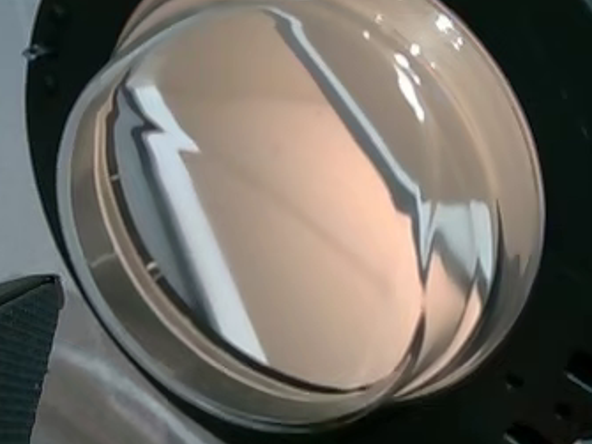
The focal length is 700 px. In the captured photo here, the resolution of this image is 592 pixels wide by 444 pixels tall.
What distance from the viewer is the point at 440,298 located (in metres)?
0.371

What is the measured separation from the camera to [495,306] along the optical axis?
0.372m

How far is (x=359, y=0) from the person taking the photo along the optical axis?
335 mm

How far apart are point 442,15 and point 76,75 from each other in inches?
9.72

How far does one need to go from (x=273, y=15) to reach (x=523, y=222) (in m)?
0.164

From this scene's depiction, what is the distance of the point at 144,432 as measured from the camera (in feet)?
2.385

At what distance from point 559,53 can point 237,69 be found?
0.157 m

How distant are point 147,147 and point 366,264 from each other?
5.55 inches

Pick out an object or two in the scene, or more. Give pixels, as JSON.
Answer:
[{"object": "round glass door", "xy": [299, 181]}]

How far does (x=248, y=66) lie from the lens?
1.186ft

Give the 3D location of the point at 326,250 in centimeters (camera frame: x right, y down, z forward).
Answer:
(1.6, 1.5, 38.0)

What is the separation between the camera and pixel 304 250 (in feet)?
1.260

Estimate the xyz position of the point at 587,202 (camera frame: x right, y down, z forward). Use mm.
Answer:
(141, -9, 338)

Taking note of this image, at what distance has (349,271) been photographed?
0.379 meters

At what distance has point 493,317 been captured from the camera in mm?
375
